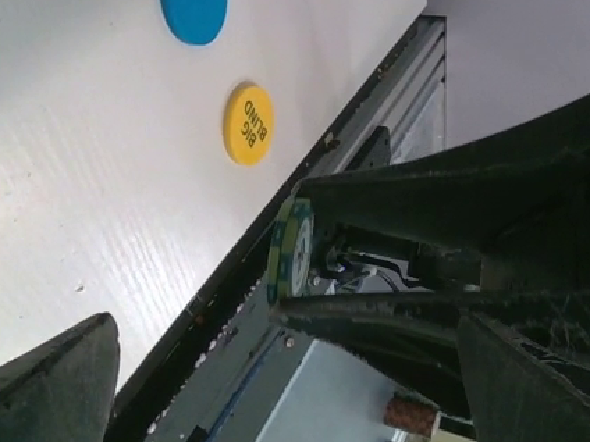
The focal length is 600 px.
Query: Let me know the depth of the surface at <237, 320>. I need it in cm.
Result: Looks like 41.2 cm.
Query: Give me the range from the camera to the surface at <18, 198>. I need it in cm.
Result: 24.5 cm from the camera.
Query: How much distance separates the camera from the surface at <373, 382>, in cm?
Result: It's roughly 72.8 cm from the lens.
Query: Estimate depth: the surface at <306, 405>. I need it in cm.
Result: I'd say 54.8 cm.
